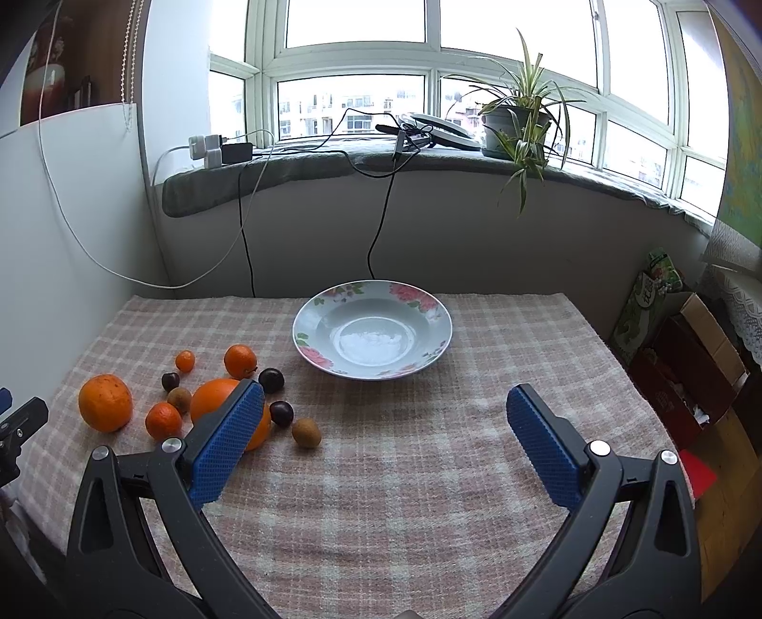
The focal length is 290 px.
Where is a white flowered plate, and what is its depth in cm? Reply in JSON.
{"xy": [374, 329], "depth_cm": 35.9}
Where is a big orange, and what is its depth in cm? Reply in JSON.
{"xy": [210, 396], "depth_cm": 20.1}
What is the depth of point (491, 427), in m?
0.24
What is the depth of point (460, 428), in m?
0.25
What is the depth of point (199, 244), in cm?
51.7
